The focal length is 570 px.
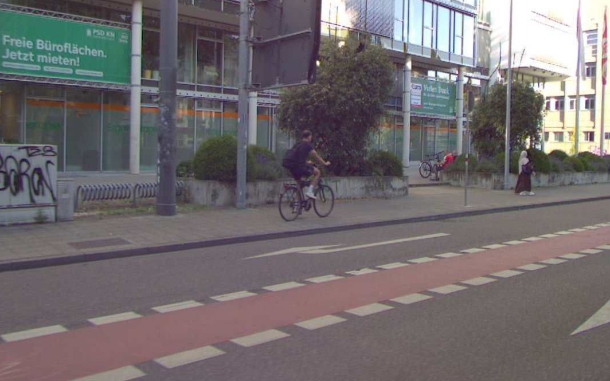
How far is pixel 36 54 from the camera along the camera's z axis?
714 inches

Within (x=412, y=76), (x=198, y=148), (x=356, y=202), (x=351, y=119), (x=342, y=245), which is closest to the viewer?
(x=342, y=245)

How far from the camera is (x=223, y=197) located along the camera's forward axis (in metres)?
13.5

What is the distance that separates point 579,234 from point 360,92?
696 centimetres

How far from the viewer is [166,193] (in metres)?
11.7

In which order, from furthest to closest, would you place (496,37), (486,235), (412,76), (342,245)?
(496,37), (412,76), (486,235), (342,245)

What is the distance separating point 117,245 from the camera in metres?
8.80

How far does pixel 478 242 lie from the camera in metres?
10.2

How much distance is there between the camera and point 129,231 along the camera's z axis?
9.84 metres

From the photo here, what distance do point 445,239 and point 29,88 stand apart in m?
16.1

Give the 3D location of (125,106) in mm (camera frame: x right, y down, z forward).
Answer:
(-6917, -3129, 21543)

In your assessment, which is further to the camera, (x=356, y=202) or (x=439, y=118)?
(x=439, y=118)

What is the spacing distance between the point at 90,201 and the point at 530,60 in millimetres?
33513

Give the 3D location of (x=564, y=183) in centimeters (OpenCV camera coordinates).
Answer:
(1134, -33, 2544)

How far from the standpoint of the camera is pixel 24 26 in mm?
17817

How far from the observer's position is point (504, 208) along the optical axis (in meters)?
16.5

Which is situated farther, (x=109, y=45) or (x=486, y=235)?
(x=109, y=45)

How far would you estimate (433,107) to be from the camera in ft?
111

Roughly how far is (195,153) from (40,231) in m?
4.90

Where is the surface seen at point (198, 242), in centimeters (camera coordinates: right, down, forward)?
(-180, 83, 962)

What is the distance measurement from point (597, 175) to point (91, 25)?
79.2ft

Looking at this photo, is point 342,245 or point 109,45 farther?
point 109,45

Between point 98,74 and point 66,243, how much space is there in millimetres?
12372
